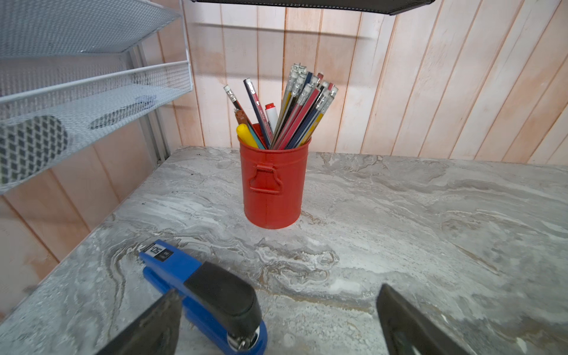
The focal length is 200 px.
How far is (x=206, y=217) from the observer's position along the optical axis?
29.4cm

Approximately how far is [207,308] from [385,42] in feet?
1.58

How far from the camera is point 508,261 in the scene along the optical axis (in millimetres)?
251

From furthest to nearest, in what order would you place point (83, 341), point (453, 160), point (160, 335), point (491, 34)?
point (453, 160) → point (491, 34) → point (83, 341) → point (160, 335)

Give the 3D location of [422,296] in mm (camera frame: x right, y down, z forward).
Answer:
(154, 116, 213)

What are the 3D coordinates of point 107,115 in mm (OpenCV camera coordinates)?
(-196, -71, 227)

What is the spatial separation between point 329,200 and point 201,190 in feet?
0.73

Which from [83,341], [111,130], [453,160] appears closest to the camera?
[83,341]

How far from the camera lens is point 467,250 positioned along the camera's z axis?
0.26 meters

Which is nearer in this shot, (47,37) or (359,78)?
(47,37)

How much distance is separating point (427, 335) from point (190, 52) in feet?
1.58

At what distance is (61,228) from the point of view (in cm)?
28.5

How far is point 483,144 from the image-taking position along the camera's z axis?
17.88 inches

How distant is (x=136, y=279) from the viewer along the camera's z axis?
21.8 cm

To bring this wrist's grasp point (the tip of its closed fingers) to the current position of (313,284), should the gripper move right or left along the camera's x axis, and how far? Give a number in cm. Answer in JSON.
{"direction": "right", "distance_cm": 3.8}

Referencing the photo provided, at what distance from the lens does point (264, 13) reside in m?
0.36

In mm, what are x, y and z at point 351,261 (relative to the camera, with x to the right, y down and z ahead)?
(89, 92, 244)

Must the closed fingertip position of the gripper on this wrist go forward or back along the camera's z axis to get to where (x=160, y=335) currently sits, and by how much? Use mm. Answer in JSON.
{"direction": "back", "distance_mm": 19}

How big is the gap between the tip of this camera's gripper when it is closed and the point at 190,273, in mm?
111

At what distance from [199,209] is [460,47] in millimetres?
545

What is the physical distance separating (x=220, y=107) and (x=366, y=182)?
0.34 m

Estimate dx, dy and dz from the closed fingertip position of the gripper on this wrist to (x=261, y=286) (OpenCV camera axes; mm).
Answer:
(-19, 56, 121)

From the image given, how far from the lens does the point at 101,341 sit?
0.17 metres

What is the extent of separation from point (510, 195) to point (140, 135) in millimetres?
719

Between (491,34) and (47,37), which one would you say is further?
(491,34)

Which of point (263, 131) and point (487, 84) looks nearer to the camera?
point (263, 131)

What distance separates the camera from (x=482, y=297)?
214 mm
